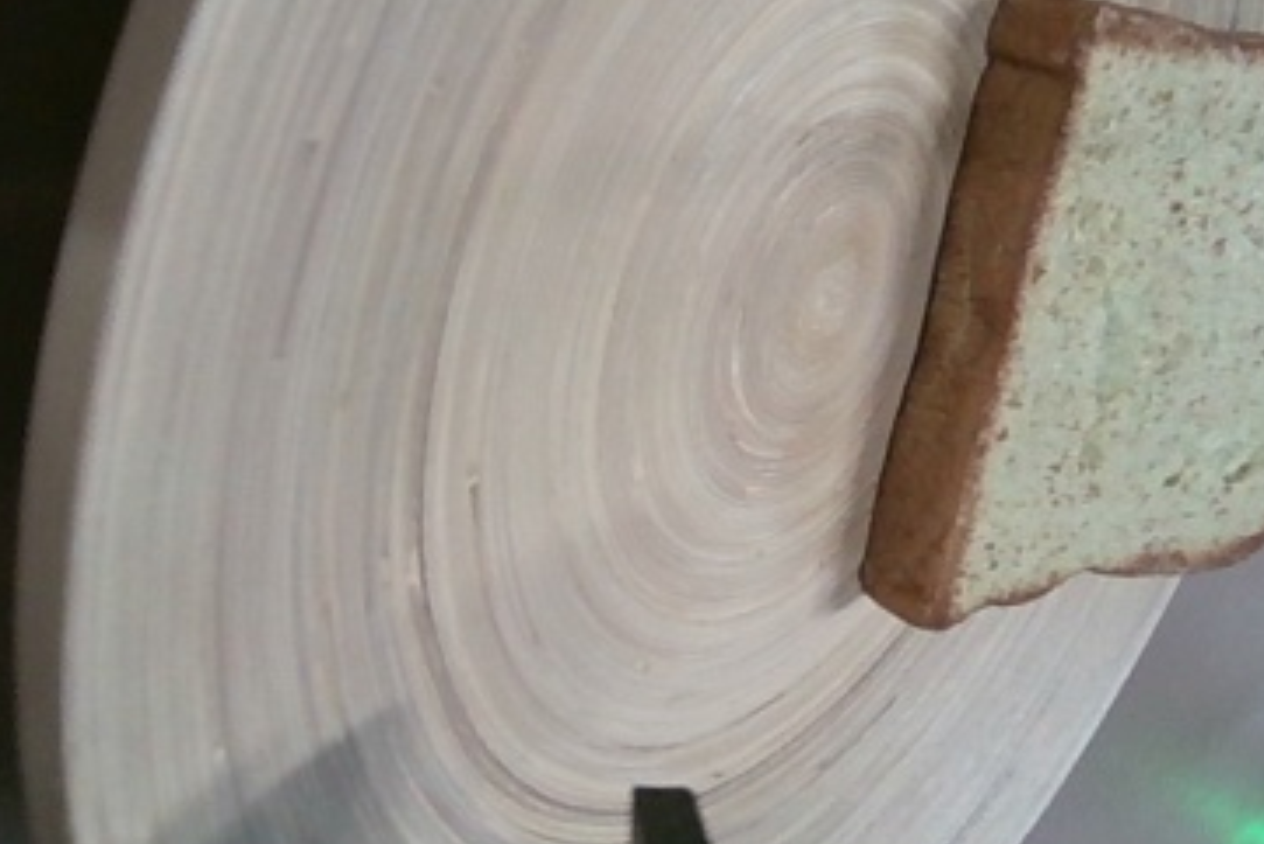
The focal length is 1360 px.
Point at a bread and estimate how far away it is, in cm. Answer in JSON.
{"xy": [1209, 232], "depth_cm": 24.9}
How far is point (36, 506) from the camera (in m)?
0.10
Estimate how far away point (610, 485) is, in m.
0.20
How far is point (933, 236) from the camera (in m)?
0.24
